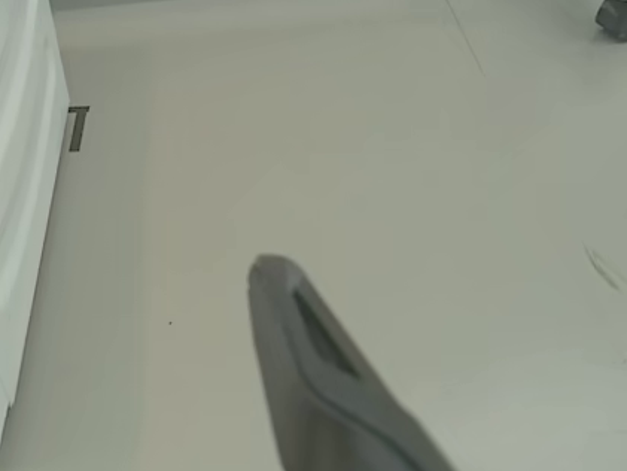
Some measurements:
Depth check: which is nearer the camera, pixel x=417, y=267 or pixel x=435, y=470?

pixel x=435, y=470

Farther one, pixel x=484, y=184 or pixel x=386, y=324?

pixel x=484, y=184

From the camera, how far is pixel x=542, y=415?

0.569 meters

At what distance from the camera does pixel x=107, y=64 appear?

0.842 meters

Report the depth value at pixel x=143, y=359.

0.571 meters

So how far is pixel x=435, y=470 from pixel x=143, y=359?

0.509 meters

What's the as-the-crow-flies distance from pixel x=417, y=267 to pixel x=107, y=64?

0.432 meters

